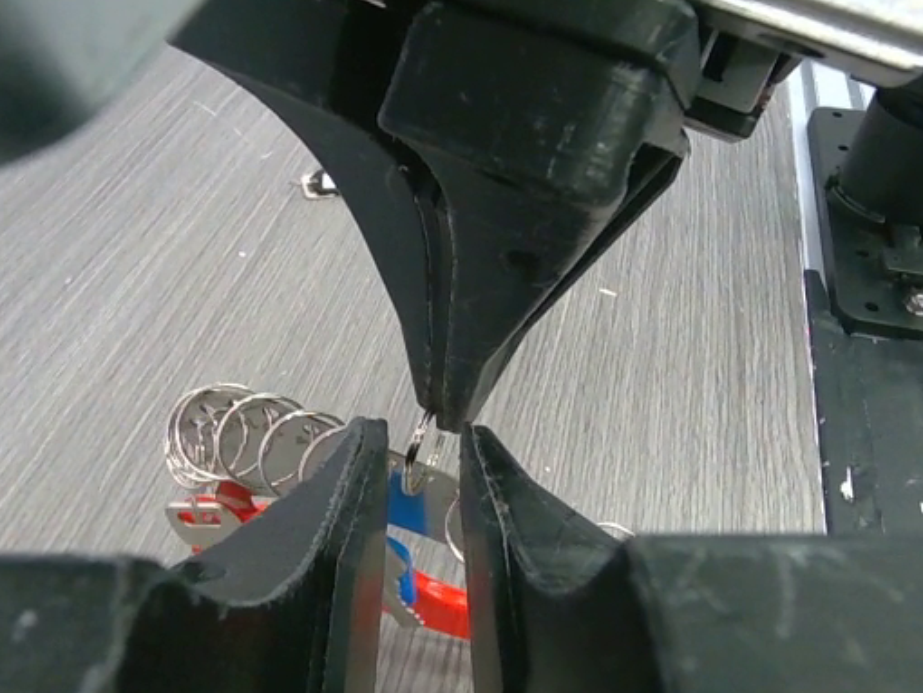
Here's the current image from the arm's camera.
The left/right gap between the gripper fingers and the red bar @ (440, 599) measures 0.004 m to the right.
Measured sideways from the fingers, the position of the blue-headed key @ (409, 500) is 0.004 m to the left.
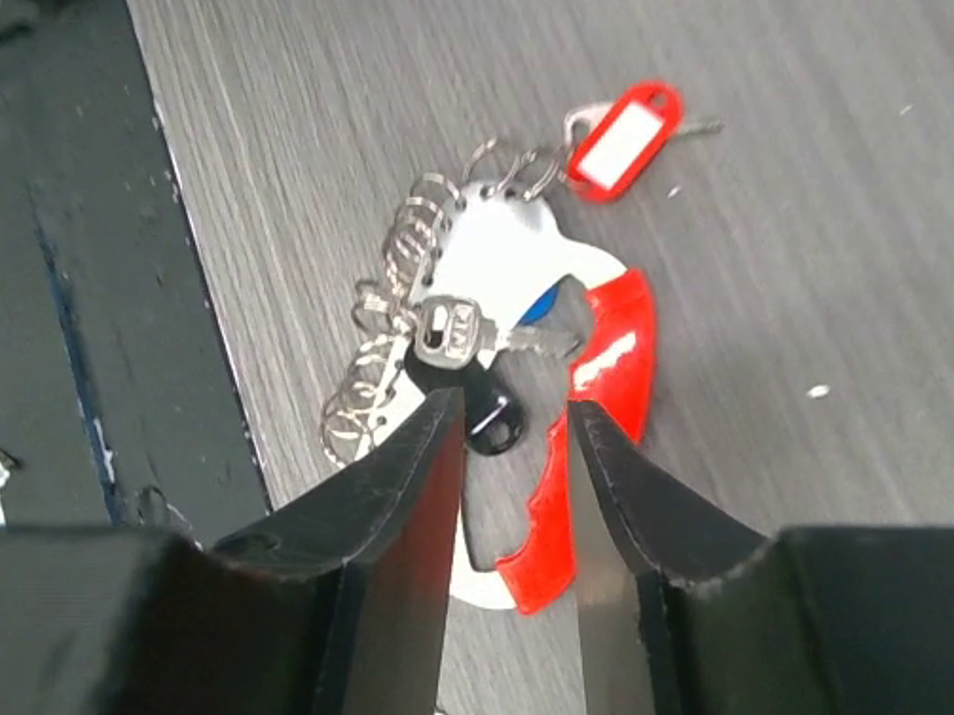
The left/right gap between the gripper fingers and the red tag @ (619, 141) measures 0.034 m to the right.
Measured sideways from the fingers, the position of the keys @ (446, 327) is 0.025 m to the left.
